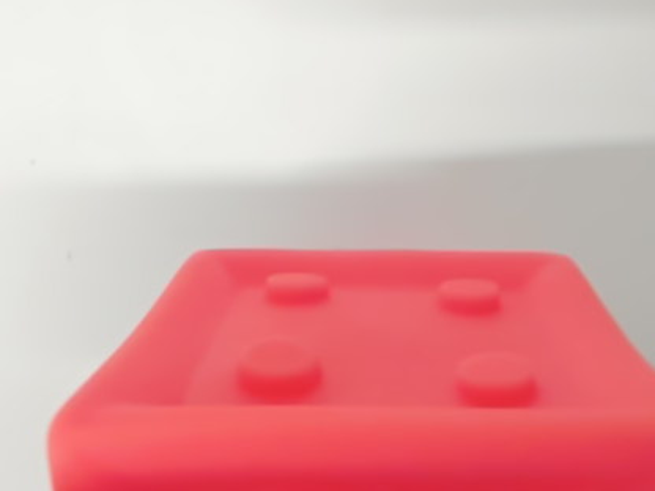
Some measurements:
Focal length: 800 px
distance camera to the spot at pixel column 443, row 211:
0.164 metres
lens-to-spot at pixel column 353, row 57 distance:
0.157 metres
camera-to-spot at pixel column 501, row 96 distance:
0.157 metres
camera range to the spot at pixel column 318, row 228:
0.167 metres
